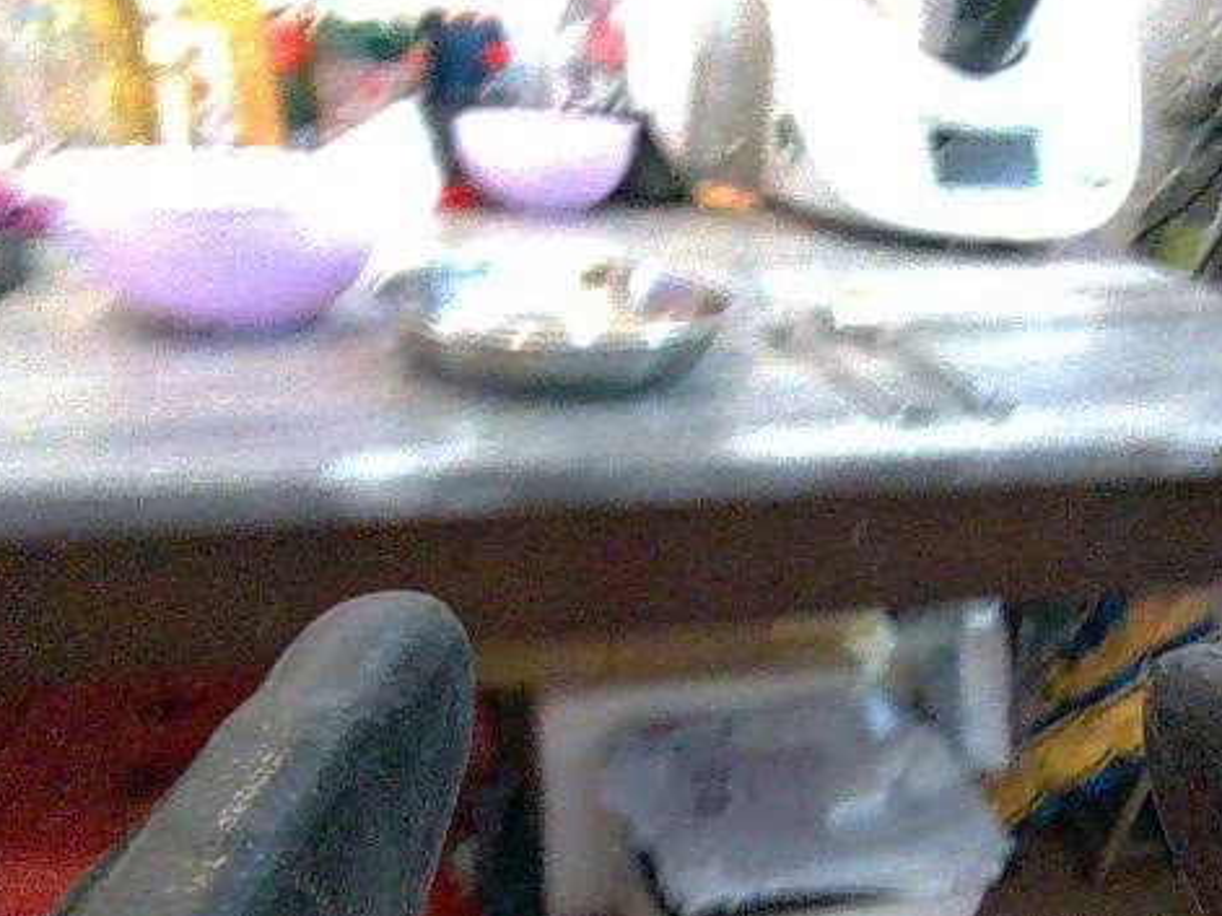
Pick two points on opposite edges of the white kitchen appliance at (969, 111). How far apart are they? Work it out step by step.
True size ≈ 30.0 cm
Endpoints: (769, 111), (1140, 111)
Apparent size = 1140 - 769 = 371 px
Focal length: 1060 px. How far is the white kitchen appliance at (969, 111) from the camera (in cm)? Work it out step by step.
Depth = focal length · true size / apparent size = 1060 · 30.0 / 371 = 85.7 cm
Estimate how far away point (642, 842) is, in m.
0.880
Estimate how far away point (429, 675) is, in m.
0.089
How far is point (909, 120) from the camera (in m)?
0.802
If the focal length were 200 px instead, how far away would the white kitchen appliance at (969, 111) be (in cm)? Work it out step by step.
Depth = focal length · true size / apparent size = 200 · 30.0 / 371 = 16.2 cm
